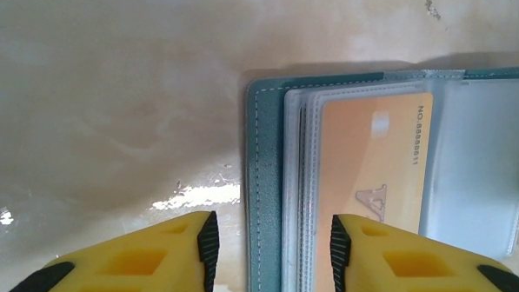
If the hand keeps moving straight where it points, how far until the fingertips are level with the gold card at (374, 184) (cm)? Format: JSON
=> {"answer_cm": 3.4}
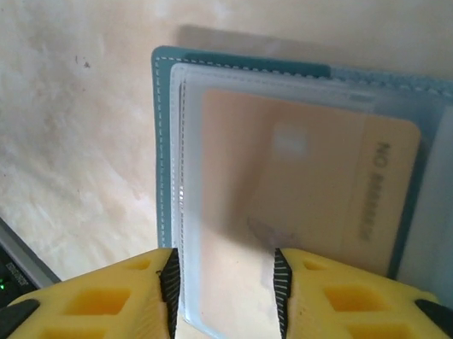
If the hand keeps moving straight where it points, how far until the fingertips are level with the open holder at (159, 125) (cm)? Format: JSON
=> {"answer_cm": 3.6}
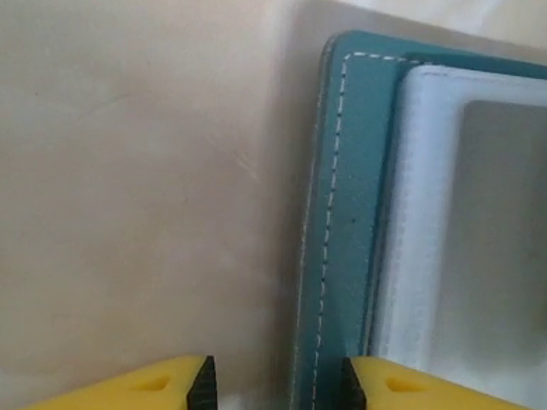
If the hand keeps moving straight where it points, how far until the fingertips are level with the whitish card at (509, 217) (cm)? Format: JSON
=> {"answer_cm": 2.3}
